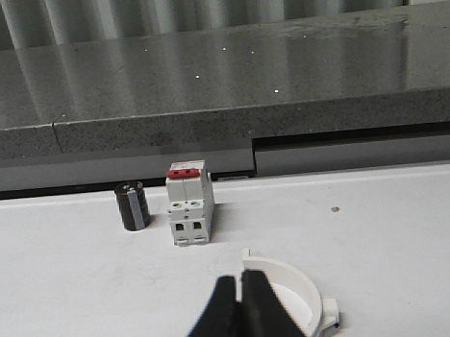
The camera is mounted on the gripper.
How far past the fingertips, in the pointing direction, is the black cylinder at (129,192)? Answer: Approximately 36.0 cm
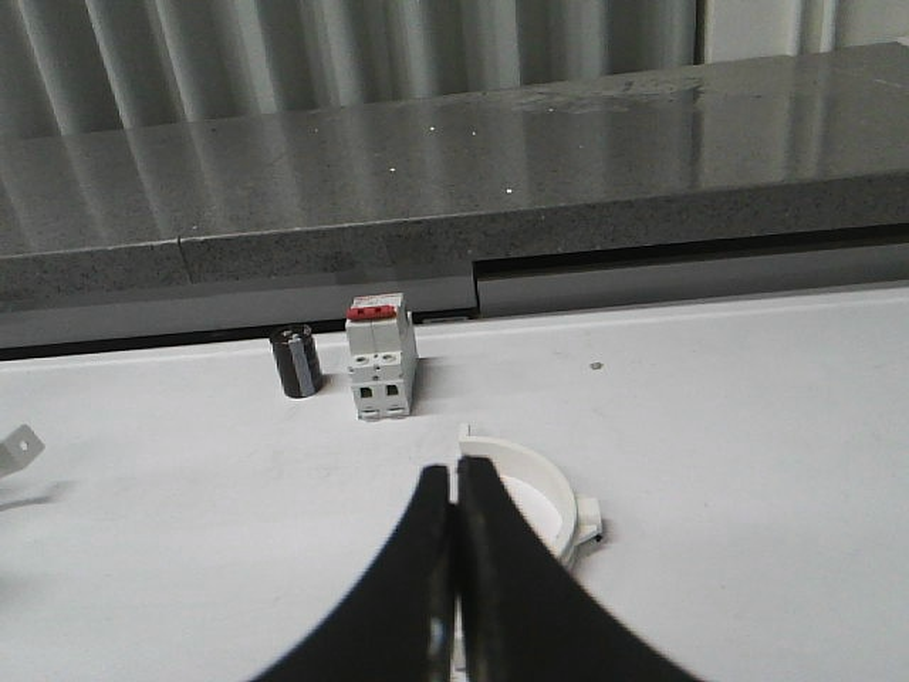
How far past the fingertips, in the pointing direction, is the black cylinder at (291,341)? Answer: Approximately 35.7 cm
